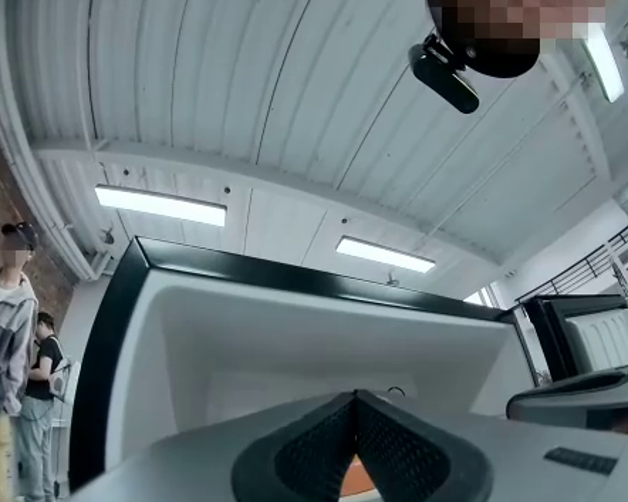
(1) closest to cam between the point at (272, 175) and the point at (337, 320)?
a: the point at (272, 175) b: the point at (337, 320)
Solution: b
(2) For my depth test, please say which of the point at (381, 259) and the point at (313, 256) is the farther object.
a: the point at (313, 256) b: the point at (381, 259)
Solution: a
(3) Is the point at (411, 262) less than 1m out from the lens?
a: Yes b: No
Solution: b
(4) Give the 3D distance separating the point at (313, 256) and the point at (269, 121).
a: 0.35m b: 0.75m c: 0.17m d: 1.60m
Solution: d
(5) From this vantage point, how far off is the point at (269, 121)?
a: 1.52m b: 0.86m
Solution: a
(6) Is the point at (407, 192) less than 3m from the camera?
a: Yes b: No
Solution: a
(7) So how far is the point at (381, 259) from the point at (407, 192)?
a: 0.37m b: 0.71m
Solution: b
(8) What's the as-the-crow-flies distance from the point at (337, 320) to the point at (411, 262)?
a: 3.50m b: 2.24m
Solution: b
